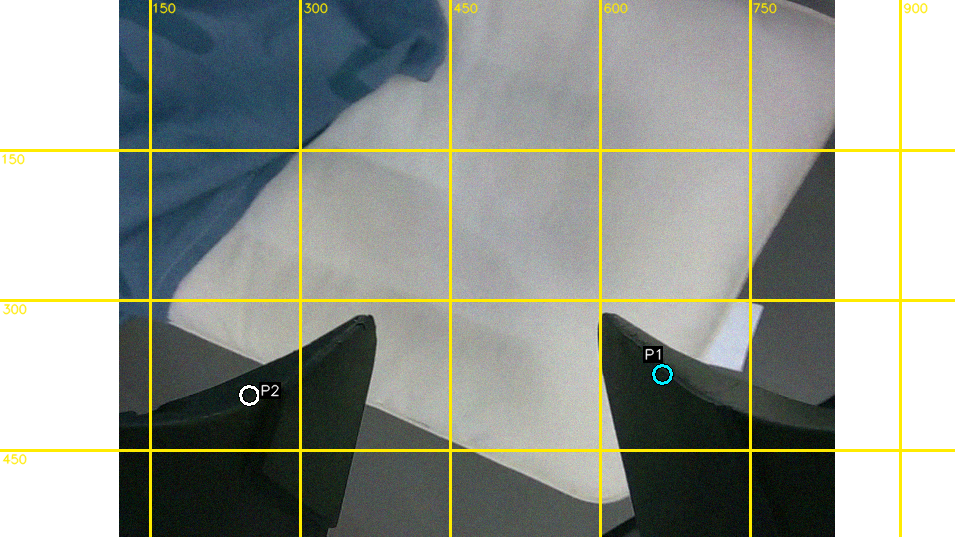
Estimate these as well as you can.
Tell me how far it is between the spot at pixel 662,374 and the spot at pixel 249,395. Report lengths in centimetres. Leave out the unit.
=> 8.3
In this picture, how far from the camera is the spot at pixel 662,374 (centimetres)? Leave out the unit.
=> 9.4
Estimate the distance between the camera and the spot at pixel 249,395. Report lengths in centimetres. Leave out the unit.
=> 8.0
